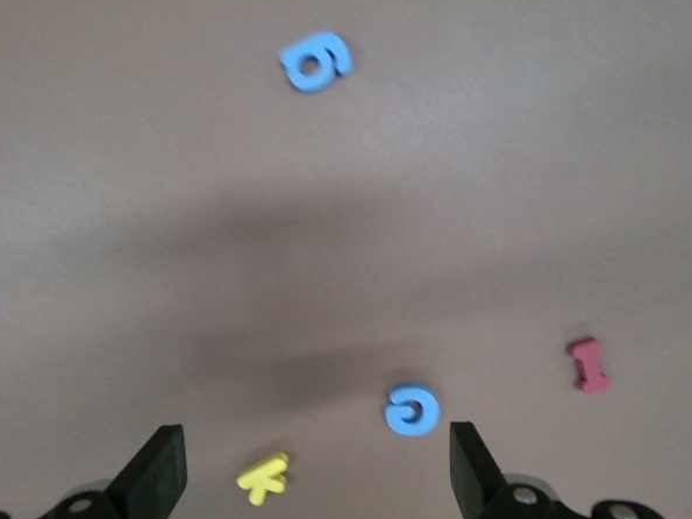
distance camera to the spot at (12, 112) (centimetres): 24.1
the spot at (308, 50) distance from lens (centimetres): 22.6
the spot at (613, 251) observed depth (centimetres): 24.8
camera-to-spot at (37, 22) distance (centimetres): 23.2
the spot at (501, 271)–the spot at (12, 112) distance (centimetres): 28.1
